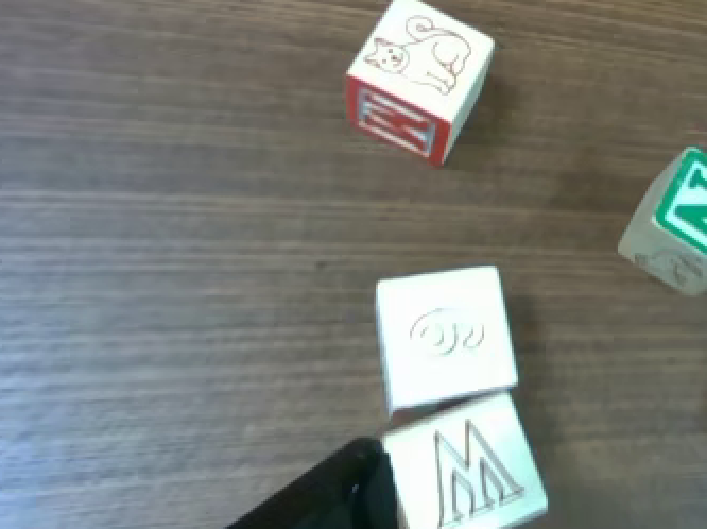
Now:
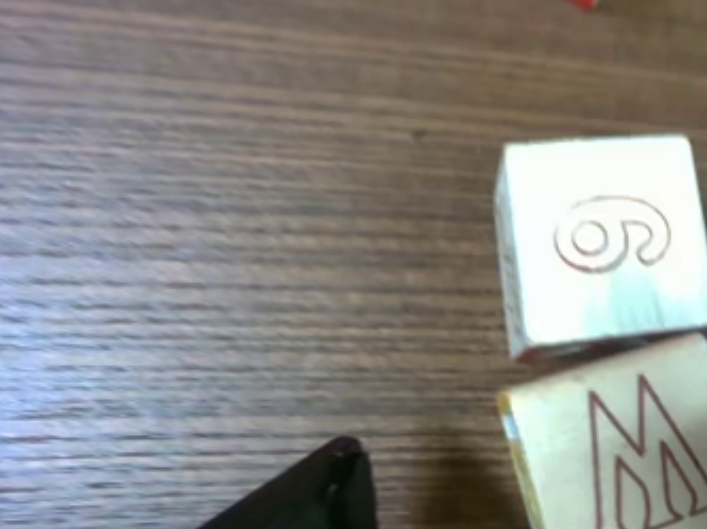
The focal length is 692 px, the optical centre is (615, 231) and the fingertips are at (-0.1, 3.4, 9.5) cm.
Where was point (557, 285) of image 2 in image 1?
[412, 366]
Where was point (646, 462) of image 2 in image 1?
[471, 471]
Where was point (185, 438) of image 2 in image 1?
[164, 486]
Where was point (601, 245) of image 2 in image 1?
[440, 339]
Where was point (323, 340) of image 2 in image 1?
[257, 414]
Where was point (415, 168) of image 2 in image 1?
[318, 289]
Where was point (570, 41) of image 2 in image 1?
[426, 190]
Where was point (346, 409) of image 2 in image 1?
[277, 458]
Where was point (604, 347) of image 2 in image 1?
[444, 403]
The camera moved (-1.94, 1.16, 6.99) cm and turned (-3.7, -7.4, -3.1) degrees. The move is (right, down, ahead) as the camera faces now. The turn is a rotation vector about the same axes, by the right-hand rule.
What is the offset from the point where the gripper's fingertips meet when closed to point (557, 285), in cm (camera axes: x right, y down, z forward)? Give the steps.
In image 1: (412, 366)
Lens distortion: small
Corrected for the turn = (412, 366) rotated by (3.7, 7.4, 3.1) degrees = (502, 309)
Parallax in x = 502 - 557 = -55 px
Pixels from centre = 502 - 615 = -113 px
Depth = (focal length * move right - pixels from centre * move ahead) / parallax = (692 * (-1.94) - (-113) * 6.99) / (-55) = (-1342.48 - (-789.87)) / (-55) = -552.61 / (-55) = 10.0 cm
Right of the camera = (x - centre x) * depth / focal length = (557 - 615) * 10.0 / 692 = -0.8 cm
Down from the camera = (y - centre y) * depth / focal length = (285 - 231) * 10.0 / 692 = 0.8 cm
From the fingertips = (right, down, depth) - fingertips = (-0.8, 0.8, 10.0) - (-0.1, 3.4, 9.5) = (-0.7, -2.6, 0.5) cm
Would the fingertips close on that exact spot? no
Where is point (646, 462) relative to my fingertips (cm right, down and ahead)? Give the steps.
In image 1: (471, 471)
Lens distortion: small
Corrected for the turn = (471, 471) rotated by (3.7, 7.4, 3.1) degrees = (553, 413)
Parallax in x = 553 - 646 = -93 px
Pixels from centre = 553 - 615 = -62 px
Depth = (focal length * move right - pixels from centre * move ahead) / parallax = (692 * (-1.94) - (-62) * 6.99) / (-93) = (-1342.48 - (-433.38)) / (-93) = -909.1 / (-93) = 9.8 cm
Right of the camera = (x - centre x) * depth / focal length = (646 - 615) * 9.8 / 692 = 0.4 cm
Down from the camera = (y - centre y) * depth / focal length = (462 - 231) * 9.8 / 692 = 3.3 cm
From the fingertips = (right, down, depth) - fingertips = (0.4, 3.3, 9.8) - (-0.1, 3.4, 9.5) = (0.5, -0.1, 0.3) cm
Would the fingertips close on that exact spot? yes
